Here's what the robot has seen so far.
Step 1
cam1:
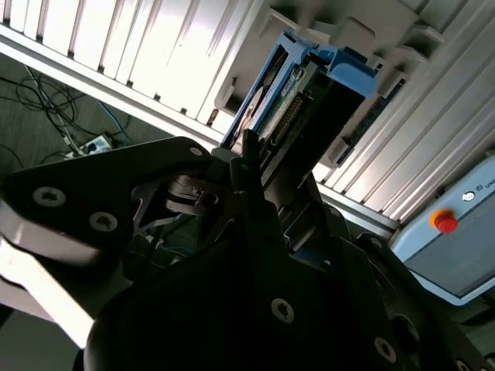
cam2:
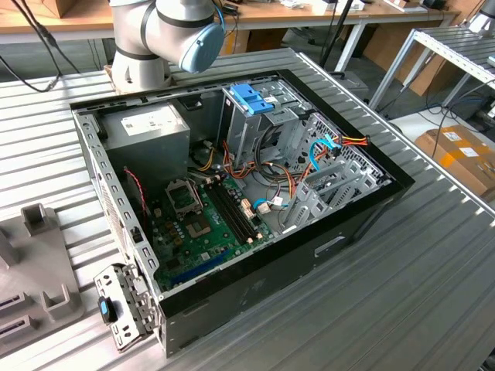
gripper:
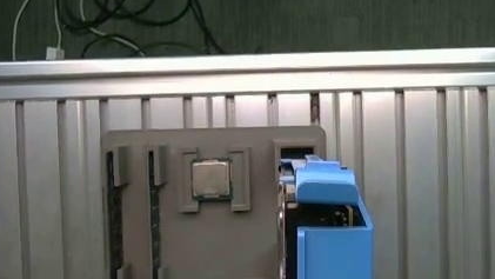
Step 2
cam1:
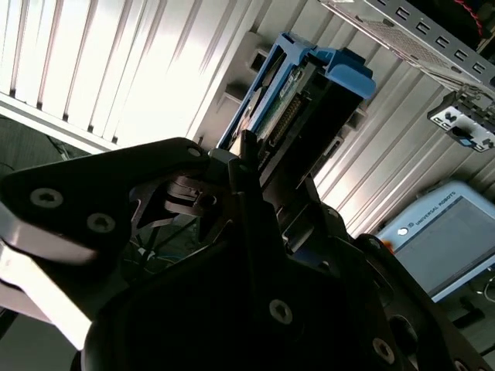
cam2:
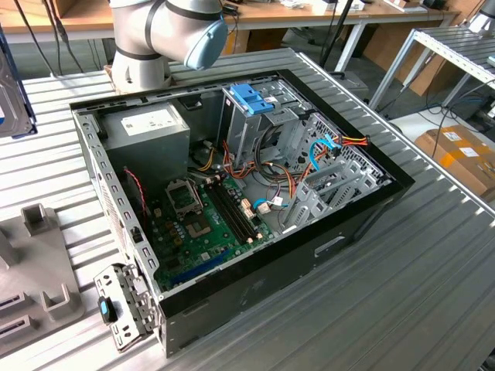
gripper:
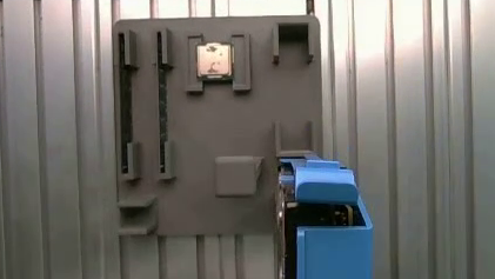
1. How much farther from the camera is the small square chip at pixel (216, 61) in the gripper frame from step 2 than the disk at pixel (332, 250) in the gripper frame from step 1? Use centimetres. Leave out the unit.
34.2
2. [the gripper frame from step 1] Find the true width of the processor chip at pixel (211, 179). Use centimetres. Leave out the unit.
3.4
